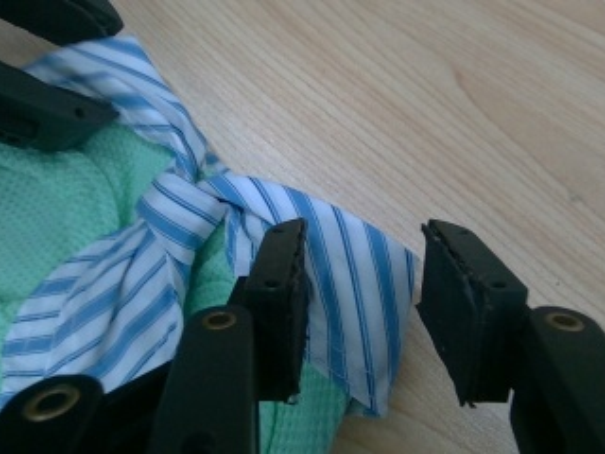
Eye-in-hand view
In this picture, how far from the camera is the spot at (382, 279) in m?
0.092 meters

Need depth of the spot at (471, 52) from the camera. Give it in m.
0.139 meters

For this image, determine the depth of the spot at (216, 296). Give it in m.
0.106 meters

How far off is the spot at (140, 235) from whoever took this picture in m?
0.122 meters

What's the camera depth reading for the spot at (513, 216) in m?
0.126 meters

